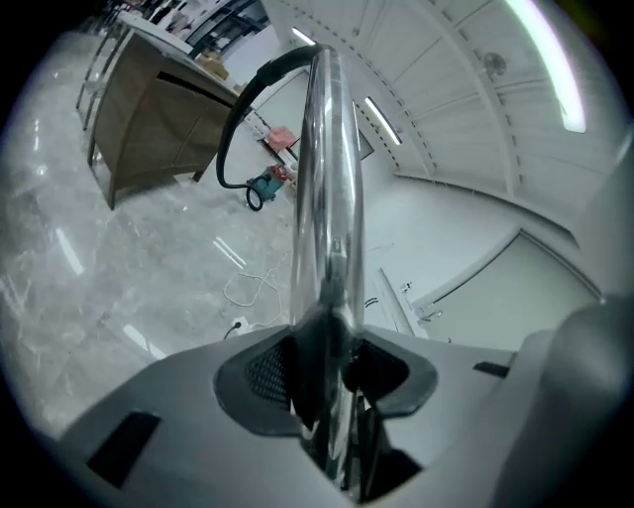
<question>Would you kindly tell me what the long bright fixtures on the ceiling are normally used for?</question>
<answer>Lighting the room.</answer>
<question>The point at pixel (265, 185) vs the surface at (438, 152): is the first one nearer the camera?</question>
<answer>Yep</answer>
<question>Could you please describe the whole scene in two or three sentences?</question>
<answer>This is a wide-angle view of an indoor room with a shiny grey floor, white walls and a white ceiling fitted with bright strip lights. A polished metal tube with a dark hose or cable curving from its top stands in the centre, rising from between dark parts on a grey body. A brown desk-like piece of furniture is at the upper left, and a pale door is on the right.</answer>
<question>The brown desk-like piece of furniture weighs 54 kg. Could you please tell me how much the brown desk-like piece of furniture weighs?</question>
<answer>The brown desk-like piece of furniture weighs 54 kg.</answer>
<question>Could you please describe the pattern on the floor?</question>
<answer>The floor has a glossy, marble-like pattern in mottled grey.</answer>
